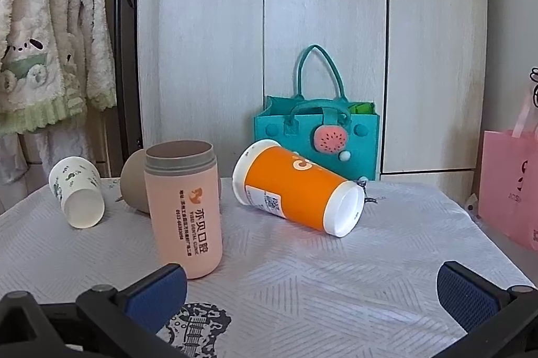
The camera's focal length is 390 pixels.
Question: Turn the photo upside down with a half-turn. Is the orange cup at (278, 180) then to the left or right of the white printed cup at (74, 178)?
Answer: Left

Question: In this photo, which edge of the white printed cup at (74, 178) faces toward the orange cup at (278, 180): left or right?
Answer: Right

